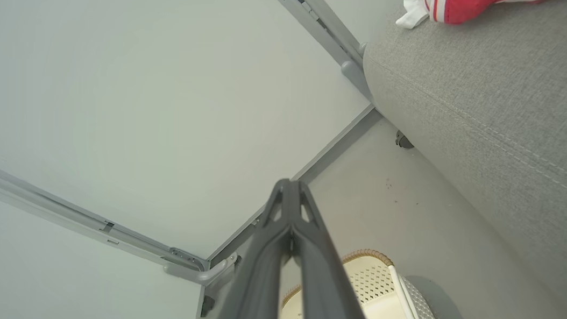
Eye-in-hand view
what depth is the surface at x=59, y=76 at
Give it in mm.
705 millimetres
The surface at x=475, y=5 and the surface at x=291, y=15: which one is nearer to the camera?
the surface at x=475, y=5
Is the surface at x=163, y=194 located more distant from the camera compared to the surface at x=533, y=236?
yes
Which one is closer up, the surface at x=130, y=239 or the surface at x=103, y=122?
the surface at x=103, y=122
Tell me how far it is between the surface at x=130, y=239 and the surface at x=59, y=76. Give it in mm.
587 millimetres
